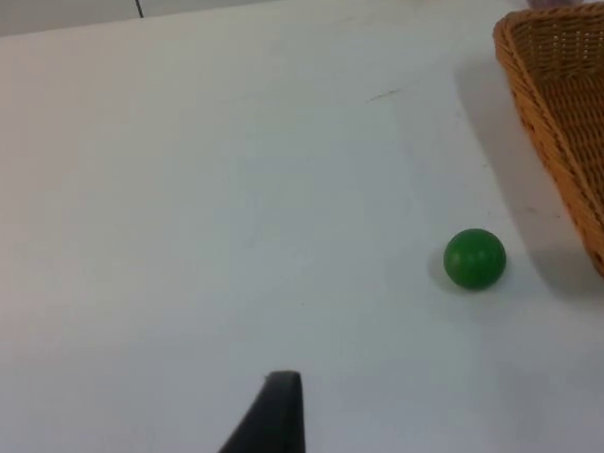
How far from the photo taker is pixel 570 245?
0.49 metres

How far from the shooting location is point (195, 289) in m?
0.48

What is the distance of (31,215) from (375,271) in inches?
11.45

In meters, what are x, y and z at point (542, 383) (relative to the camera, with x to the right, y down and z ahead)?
(0.157, 0.103, 0.418)

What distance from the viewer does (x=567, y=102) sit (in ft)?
1.94

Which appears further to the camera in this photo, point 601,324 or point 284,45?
point 284,45

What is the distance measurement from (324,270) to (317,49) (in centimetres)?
29.4

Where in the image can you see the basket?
[565, 130]

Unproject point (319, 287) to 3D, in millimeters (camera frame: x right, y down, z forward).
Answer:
(13, 46, 480)

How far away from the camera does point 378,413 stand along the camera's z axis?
0.41 meters

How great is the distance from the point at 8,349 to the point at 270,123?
0.969 ft

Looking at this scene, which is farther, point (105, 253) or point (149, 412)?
point (105, 253)

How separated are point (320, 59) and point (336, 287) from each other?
0.29 m

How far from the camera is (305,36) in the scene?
2.313 feet

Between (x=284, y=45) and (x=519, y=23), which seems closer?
(x=519, y=23)

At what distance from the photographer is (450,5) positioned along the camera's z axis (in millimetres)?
727

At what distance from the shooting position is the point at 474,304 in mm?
461

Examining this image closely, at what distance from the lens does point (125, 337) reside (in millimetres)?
462
